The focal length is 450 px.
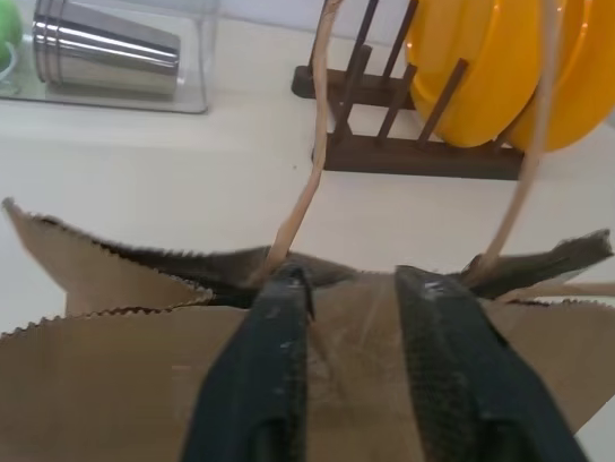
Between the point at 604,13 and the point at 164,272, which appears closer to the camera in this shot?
the point at 164,272

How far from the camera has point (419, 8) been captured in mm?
404

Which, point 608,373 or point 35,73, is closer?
point 608,373

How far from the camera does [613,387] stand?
0.152 metres

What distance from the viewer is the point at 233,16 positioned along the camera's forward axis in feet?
1.623

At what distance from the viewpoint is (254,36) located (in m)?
0.480

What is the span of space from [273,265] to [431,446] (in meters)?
0.054

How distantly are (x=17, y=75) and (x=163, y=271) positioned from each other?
30.2 cm

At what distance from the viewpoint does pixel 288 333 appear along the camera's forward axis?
0.073 m

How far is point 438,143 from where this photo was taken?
1.263ft

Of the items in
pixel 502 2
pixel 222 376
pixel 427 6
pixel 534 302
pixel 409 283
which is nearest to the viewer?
pixel 222 376

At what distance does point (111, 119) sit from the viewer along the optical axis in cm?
33.8

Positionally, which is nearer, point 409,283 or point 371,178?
point 409,283

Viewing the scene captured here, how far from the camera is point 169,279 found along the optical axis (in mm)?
103

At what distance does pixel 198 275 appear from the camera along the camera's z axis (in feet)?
0.348

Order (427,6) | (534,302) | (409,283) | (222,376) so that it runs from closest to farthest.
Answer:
(222,376)
(409,283)
(534,302)
(427,6)

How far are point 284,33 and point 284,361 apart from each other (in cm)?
49.9

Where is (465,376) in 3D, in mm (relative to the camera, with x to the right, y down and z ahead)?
(22, 21, 62)

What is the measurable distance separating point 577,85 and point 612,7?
0.173 feet

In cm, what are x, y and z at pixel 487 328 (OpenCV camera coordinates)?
(2.9, 1.6, 7.0)

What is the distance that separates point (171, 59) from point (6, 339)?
0.950ft

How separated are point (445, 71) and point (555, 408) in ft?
1.146

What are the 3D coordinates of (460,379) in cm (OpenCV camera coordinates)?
(2.2, 2.1, 6.3)
